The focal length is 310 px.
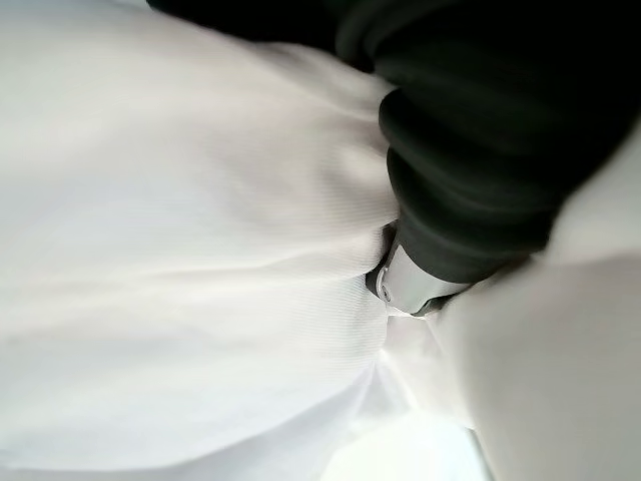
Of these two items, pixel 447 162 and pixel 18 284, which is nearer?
pixel 447 162

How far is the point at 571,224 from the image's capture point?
6.8 cm

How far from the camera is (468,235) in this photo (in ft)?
0.249

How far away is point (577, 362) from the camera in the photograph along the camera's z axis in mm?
75

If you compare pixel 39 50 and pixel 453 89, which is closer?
pixel 453 89

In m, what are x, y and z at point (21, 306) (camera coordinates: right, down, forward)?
(-0.107, 0.016, 0.109)

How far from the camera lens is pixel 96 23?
8.9 centimetres

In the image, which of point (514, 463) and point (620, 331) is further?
point (514, 463)

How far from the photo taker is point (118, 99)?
0.094m

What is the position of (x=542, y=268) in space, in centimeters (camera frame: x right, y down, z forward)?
(5.7, 0.2, 8.3)

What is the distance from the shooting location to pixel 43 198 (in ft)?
0.335

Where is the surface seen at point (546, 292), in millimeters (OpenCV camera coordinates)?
(56, 8, 81)

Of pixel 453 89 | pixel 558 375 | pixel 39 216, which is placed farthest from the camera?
pixel 39 216

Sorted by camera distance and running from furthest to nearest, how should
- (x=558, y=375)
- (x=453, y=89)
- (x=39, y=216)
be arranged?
(x=39, y=216)
(x=558, y=375)
(x=453, y=89)

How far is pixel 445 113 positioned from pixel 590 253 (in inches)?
1.75

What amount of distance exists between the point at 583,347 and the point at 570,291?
1.3 cm

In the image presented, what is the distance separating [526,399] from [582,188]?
0.061 metres

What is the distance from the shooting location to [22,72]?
3.64 inches

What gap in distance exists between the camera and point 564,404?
79 mm

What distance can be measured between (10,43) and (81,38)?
22mm

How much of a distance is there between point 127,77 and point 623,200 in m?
0.126

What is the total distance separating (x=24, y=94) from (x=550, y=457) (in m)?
0.184

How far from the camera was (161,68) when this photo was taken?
90mm
